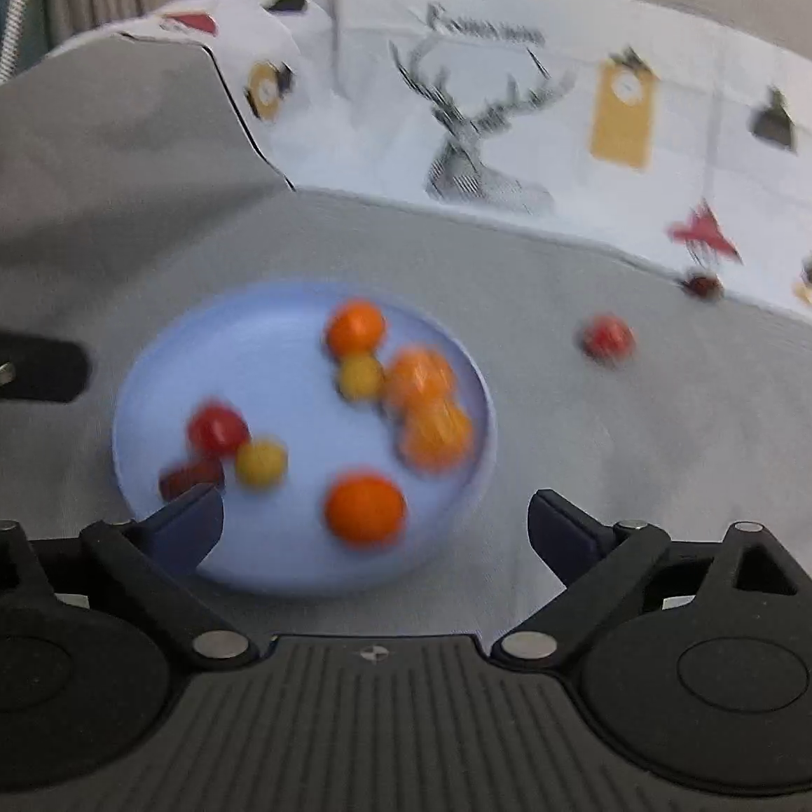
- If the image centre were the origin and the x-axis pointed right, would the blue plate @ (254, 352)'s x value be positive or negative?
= negative
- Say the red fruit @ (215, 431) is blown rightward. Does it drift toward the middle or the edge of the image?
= the middle
